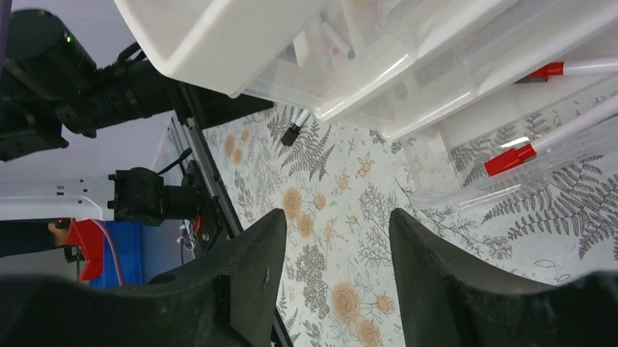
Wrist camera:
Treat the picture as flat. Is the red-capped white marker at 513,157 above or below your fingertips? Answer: above
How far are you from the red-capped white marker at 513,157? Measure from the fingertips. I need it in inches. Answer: 5.9
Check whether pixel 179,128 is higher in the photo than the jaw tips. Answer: yes
